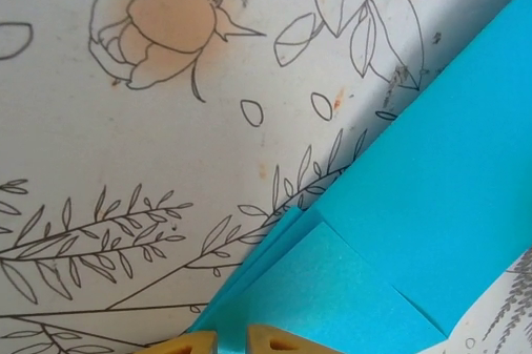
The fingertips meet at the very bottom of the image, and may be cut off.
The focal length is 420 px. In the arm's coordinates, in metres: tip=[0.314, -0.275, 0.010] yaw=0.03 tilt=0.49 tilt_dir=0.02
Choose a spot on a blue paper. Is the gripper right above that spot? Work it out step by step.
Blue paper: at (321, 294)
Where the gripper would land: (227, 343)
Offset right in the picture: about 0.026 m
Offset up in the picture: about 0.004 m
Picture right, in the arm's axes = (cos(yaw), sin(yaw)) = (cos(0.03), sin(0.03)) = (1.000, 0.030)
Picture up, in the arm's axes = (-sin(yaw), cos(yaw)) = (-0.030, 1.000)
Move = offset right * picture right + offset up * picture up = 0.026 * (1.000, 0.030) + 0.004 * (-0.030, 1.000) = (0.026, 0.005) m
New position = tip + move = (0.314, -0.275) + (0.026, 0.005) = (0.340, -0.270) m
Distance to move = sqrt(0.026^2 + 0.005^2) = 0.026 m
Lined up (within 0.02 m)? 0.026 >= 0.02, so no
